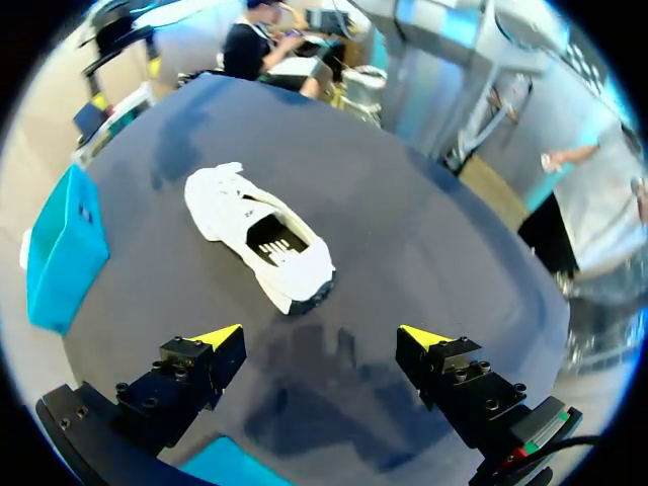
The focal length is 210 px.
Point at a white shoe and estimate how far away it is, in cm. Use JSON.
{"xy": [235, 213], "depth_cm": 22.3}
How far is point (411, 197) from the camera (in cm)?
36.2
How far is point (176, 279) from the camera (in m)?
0.279
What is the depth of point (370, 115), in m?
1.088
